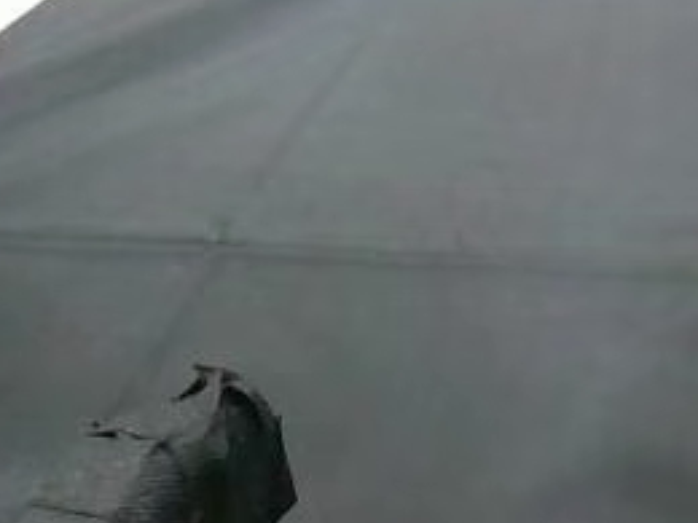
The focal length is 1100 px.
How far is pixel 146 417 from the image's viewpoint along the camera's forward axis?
9.0 cm

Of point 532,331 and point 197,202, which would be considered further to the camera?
point 197,202

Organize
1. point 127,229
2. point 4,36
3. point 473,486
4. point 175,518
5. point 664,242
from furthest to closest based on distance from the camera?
1. point 4,36
2. point 127,229
3. point 664,242
4. point 473,486
5. point 175,518

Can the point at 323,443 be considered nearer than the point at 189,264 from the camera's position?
Yes

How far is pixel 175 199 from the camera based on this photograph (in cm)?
32.0

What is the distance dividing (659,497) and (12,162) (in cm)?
24.0

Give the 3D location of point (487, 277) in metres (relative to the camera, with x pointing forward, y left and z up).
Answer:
(0.261, -0.033, -0.004)

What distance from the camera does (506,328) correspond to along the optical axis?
0.802 feet

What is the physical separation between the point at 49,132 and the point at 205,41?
7.1cm

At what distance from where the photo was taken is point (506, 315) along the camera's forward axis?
0.248 metres

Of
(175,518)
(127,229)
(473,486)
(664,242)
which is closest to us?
(175,518)

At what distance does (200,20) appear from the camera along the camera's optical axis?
1.418ft

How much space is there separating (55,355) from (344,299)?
6.8cm

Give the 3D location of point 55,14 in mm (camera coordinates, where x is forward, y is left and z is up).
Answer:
(461, 112, 96)

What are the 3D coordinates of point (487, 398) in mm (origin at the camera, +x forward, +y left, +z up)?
(227, -29, -29)

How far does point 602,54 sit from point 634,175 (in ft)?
0.256

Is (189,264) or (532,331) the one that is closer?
(532,331)

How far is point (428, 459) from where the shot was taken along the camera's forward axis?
0.707ft

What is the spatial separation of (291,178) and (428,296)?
7.5 centimetres

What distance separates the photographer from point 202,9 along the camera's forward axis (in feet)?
1.452

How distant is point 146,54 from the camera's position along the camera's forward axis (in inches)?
16.26

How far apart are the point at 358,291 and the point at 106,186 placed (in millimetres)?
102

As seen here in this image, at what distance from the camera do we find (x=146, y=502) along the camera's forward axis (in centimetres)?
7.9
